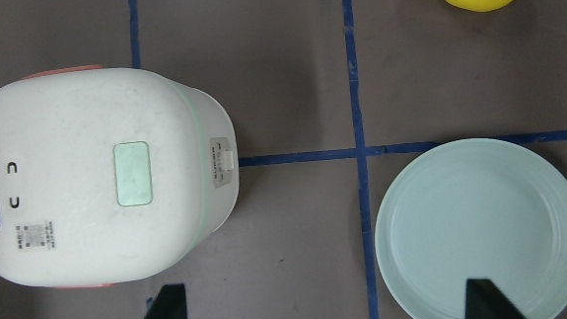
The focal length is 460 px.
Which way, and how far, should the hand shift sideways to be centered on the green plate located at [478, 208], in metres? Tell me briefly.
From here, 0.179 metres right.

Robot self-check: advance 0.5 metres in gripper direction; still short of the green plate? Answer yes or no.
No.

